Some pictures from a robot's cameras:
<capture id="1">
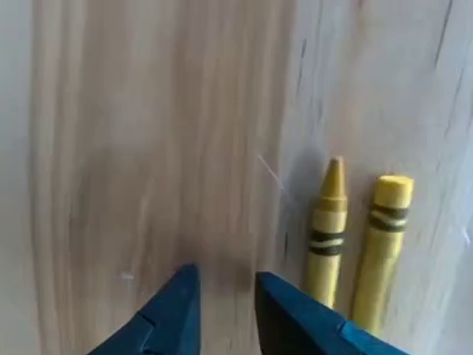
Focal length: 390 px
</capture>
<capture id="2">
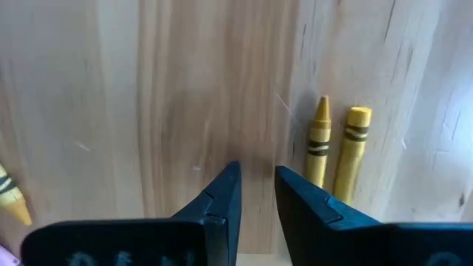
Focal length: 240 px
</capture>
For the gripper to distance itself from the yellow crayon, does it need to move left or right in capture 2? left
